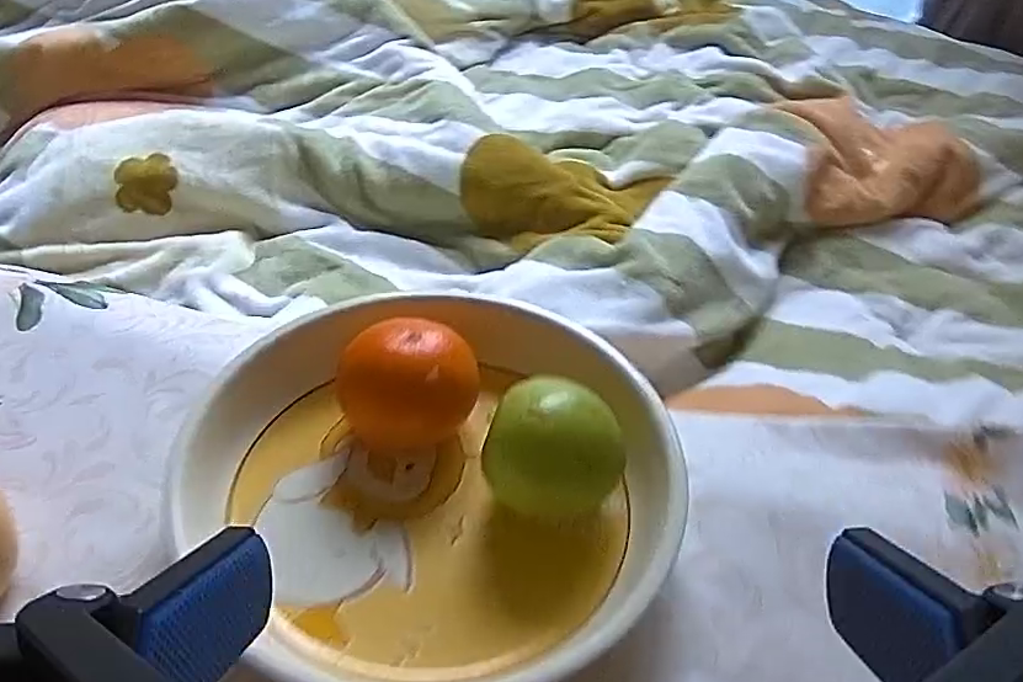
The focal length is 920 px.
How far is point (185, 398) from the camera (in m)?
0.393
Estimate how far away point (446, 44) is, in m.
1.021
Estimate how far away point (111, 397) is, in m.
0.390
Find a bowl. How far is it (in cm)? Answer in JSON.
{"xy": [654, 538], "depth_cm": 32.0}
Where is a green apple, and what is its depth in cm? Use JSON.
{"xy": [555, 443], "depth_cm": 32.4}
